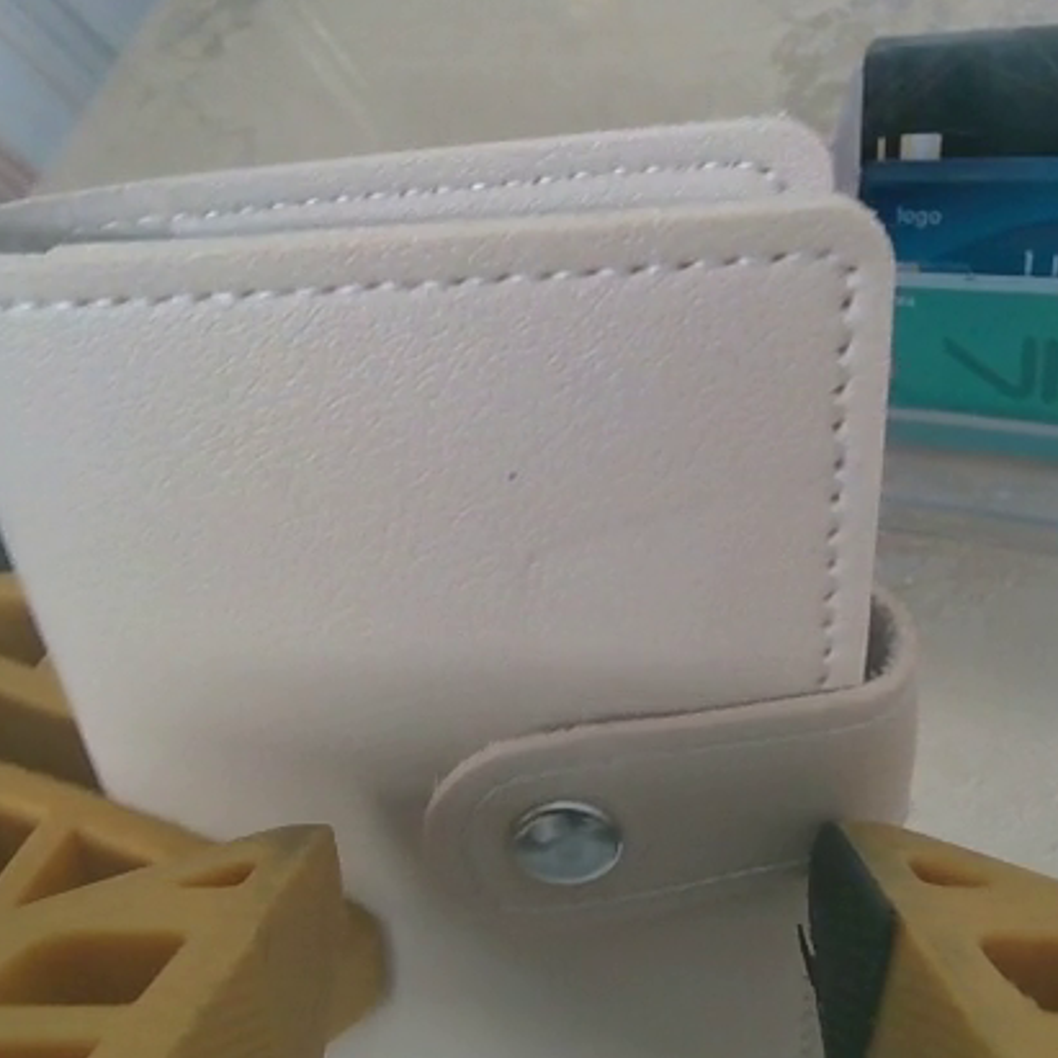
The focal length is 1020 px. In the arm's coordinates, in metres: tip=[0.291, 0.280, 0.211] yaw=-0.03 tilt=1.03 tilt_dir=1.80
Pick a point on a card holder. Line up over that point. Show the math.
Card holder: at (456, 541)
Spot straight below the gripper: (583, 871)
Gap right in the image ≈ 0.001 m
Gap up in the image ≈ 0.020 m
Image right, in the arm's axes = (cos(yaw), sin(yaw)) = (cos(-0.03), sin(-0.03)) = (1.000, -0.030)
Image up, in the arm's axes = (-sin(yaw), cos(yaw)) = (0.030, 1.000)
Move = gap right * image right + gap up * image up = 0.001 * (1.000, -0.030) + 0.020 * (0.030, 1.000) = (0.002, 0.020) m
Target = tip + move = (0.291, 0.280) + (0.002, 0.020) = (0.293, 0.300) m
Length of the move = sqrt(0.002^2 + 0.020^2) = 0.02010 m
Lined up to begin with (within 0.02 m)? 0.02010 >= 0.02, so no
